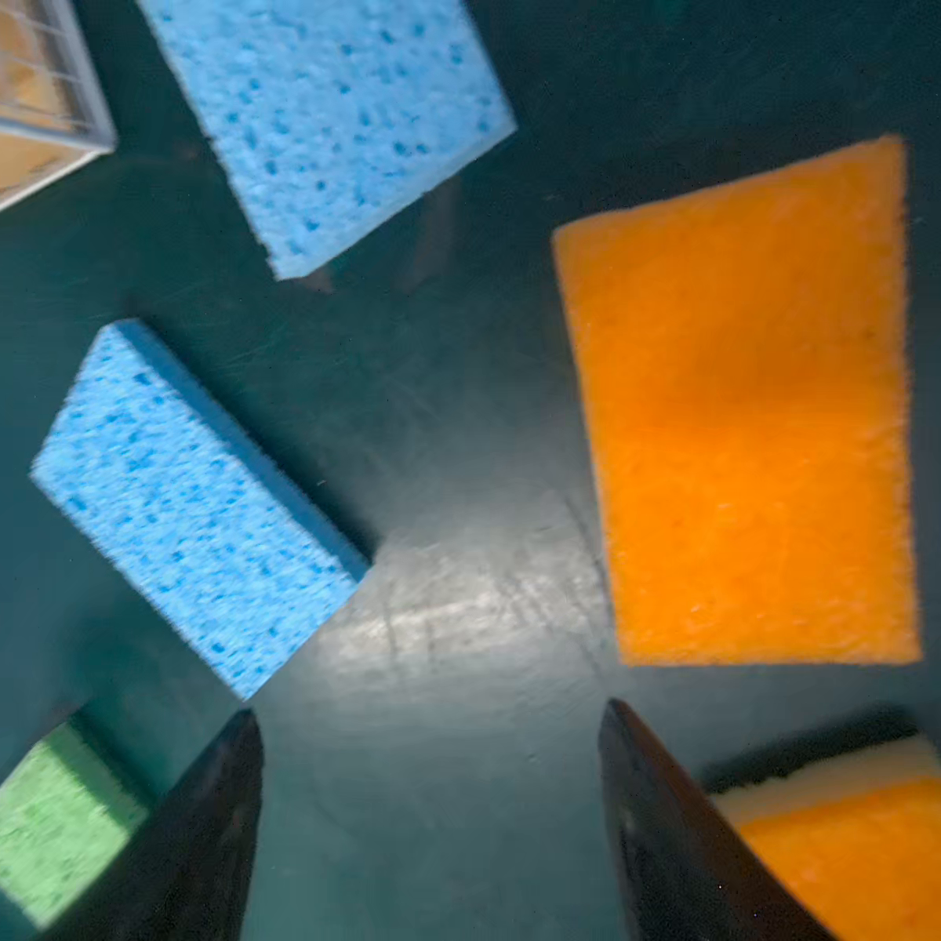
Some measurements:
toward the orange sponge at (731, 292), the camera-relative depth direction for the blue sponge at (150, 468): closer
Left/right direction to push the green sponge at (62, 815) to the orange sponge at (731, 292): right.
The green sponge at (62, 815) is offset from the blue sponge at (150, 468), in the camera's directions, by 7.6 centimetres left, 16.0 centimetres down and 6.6 centimetres forward.
Considering only the image's vertical axis, the way the orange sponge at (731, 292) lies from the blue sponge at (150, 468) is up.
